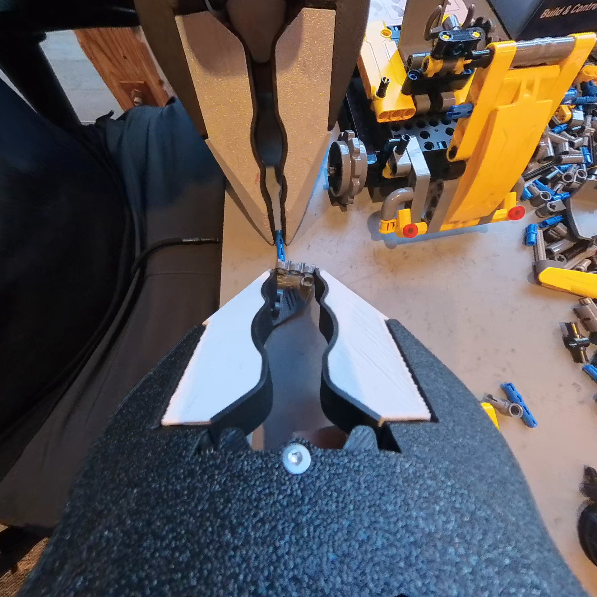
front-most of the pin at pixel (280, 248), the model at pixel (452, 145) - The model
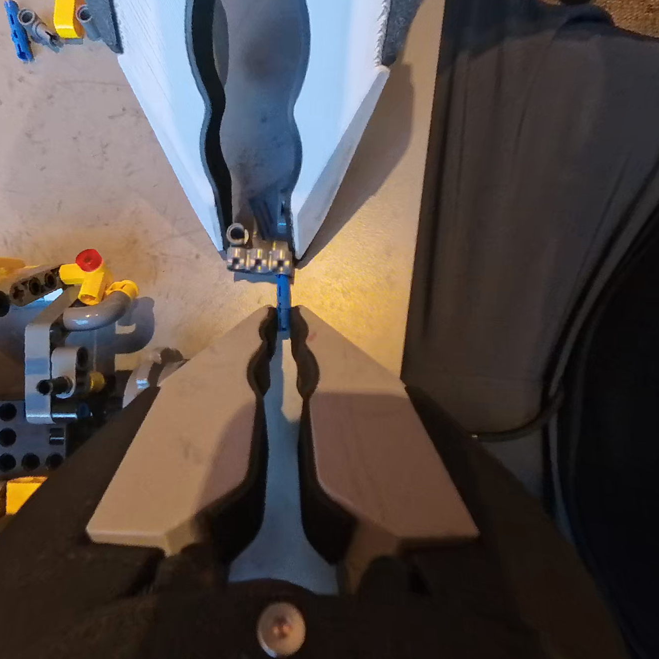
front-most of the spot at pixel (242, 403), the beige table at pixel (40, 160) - The spot at pixel (242, 403)
